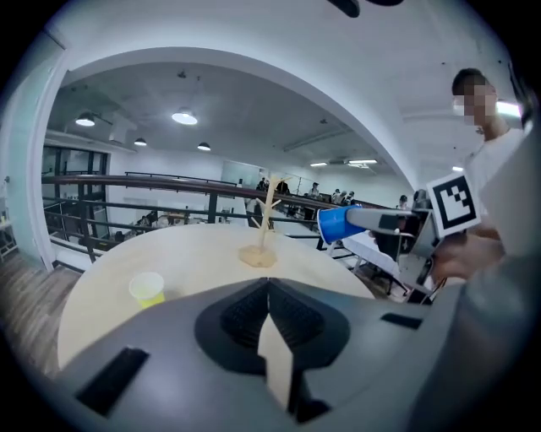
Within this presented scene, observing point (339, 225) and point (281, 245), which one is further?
point (281, 245)

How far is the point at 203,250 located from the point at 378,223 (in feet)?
1.785

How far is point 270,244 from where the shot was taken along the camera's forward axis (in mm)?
661

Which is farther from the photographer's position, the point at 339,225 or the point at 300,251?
the point at 300,251

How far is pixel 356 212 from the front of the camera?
0.564 feet

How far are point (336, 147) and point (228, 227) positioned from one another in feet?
18.569

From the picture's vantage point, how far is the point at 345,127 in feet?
10.014

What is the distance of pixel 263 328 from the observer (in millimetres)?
224

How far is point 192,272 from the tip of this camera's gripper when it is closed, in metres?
0.357

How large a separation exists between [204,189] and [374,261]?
1411 mm

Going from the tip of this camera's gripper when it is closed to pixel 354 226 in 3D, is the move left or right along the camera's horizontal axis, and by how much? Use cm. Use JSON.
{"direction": "right", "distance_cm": 13.5}

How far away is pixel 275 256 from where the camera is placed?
0.542 metres

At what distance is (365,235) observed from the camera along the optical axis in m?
1.235

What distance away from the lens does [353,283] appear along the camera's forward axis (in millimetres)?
425

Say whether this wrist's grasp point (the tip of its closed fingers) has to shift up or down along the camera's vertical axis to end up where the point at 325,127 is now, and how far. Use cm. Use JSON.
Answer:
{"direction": "up", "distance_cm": 298.8}

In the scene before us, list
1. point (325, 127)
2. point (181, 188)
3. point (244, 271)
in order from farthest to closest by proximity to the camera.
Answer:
1. point (325, 127)
2. point (181, 188)
3. point (244, 271)

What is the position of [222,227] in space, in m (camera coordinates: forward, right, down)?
(0.749, -0.286, 0.069)

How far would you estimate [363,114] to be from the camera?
119.7 cm

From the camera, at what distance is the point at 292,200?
116.3 centimetres

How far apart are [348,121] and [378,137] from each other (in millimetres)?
658

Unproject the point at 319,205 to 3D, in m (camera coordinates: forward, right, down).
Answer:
(1.320, 0.543, -0.116)

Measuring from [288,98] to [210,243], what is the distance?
12.223ft

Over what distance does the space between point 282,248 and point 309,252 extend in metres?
0.150

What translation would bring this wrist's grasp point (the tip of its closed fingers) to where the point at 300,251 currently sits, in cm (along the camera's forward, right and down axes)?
(53.7, 15.4, 13.1)

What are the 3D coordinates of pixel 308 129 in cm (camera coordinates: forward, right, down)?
(389.4, 138.8, -307.8)

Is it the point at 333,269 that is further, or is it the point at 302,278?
the point at 333,269

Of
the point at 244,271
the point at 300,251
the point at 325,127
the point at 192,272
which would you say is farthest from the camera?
the point at 325,127
